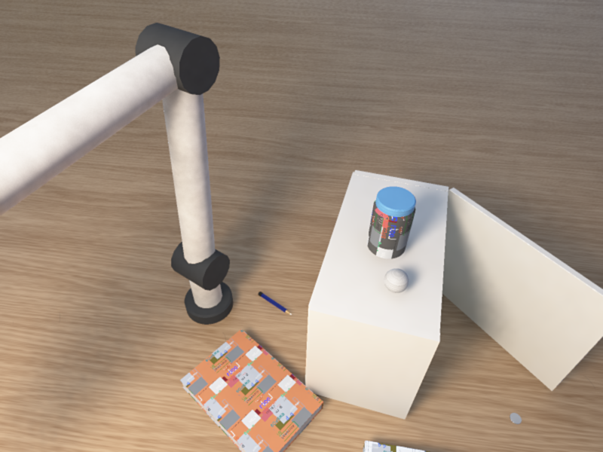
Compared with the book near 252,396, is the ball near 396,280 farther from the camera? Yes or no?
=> no
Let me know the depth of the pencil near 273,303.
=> 101.6 cm
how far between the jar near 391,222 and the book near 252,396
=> 43.7 cm
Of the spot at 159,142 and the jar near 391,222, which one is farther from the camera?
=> the spot at 159,142
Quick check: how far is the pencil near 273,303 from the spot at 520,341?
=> 54.0 cm
